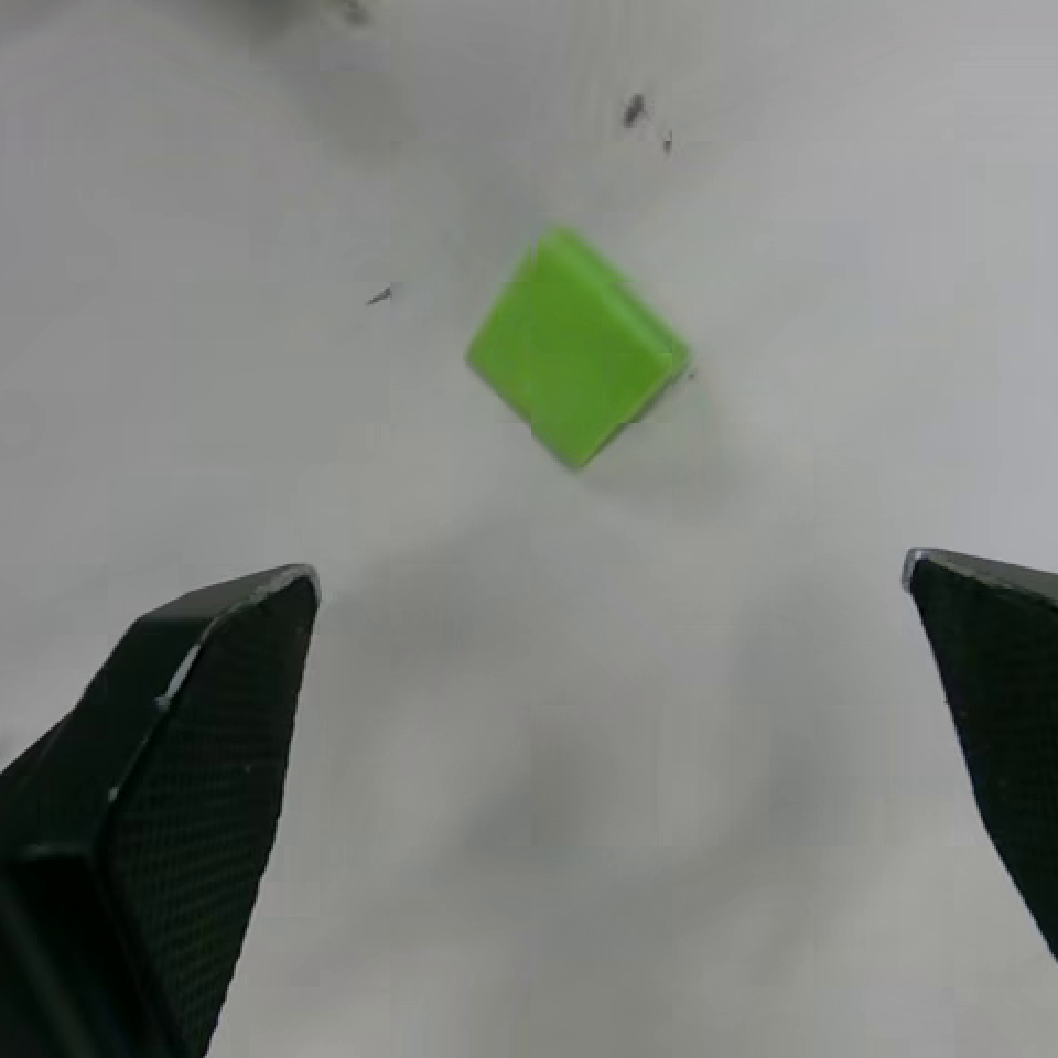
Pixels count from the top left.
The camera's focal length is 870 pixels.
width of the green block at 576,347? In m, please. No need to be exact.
0.03
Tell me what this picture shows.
A green block-like object lies on a pale surface, with two dark gripper fingers reaching in from the left and right.
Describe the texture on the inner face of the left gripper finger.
It has a fine, grid-like texture of small raised or indented marks.
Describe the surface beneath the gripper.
It is a plain, pale grey or whitish surface with some dark specks and soft shadows.
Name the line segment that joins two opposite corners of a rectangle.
It is called a diagonal.
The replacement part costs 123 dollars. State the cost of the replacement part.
123 dollars
